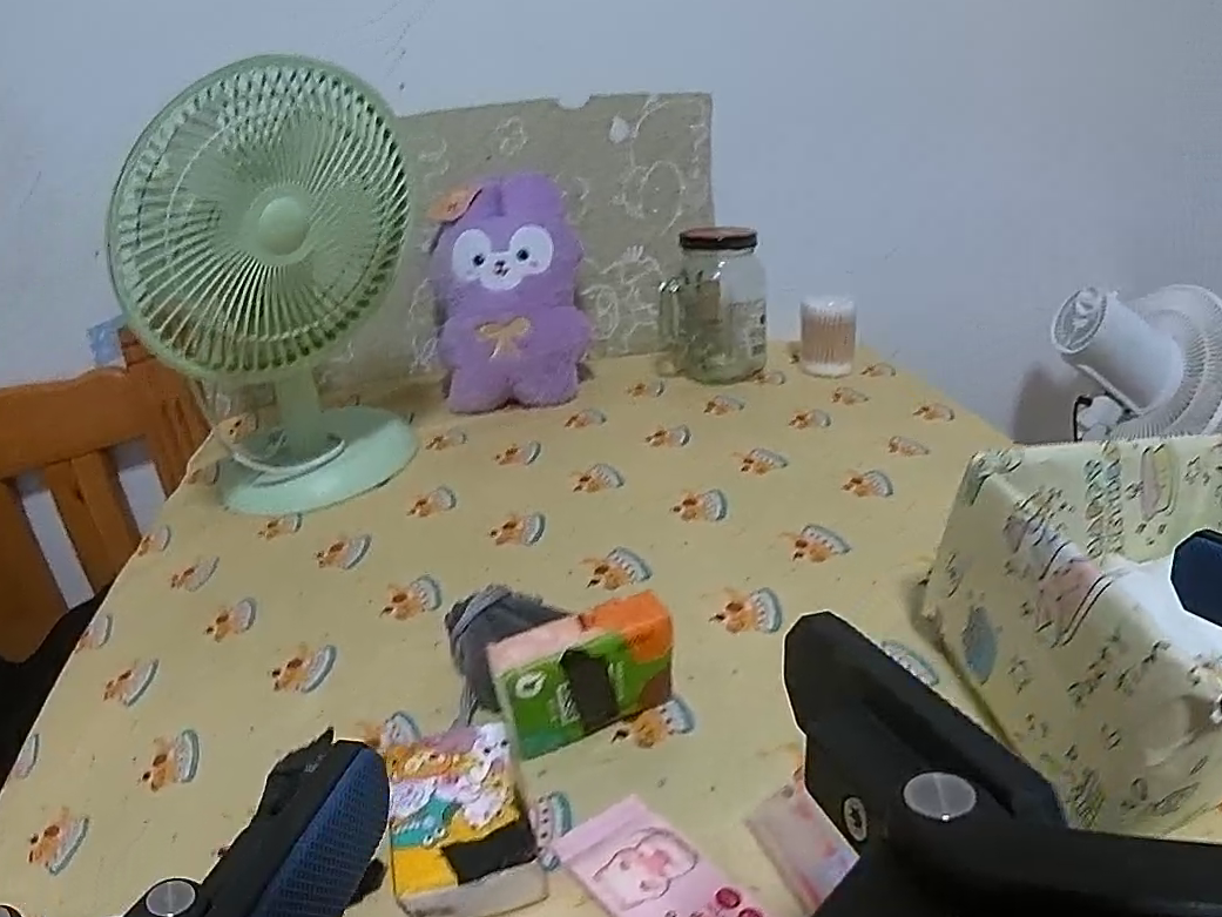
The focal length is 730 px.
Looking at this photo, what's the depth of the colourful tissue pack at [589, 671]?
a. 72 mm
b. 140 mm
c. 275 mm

c

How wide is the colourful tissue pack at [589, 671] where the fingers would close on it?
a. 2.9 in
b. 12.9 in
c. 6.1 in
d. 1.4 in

a

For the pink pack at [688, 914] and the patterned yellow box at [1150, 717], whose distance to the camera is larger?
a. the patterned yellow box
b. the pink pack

b

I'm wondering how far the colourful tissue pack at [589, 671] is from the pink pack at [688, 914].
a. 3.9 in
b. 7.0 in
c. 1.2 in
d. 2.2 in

a

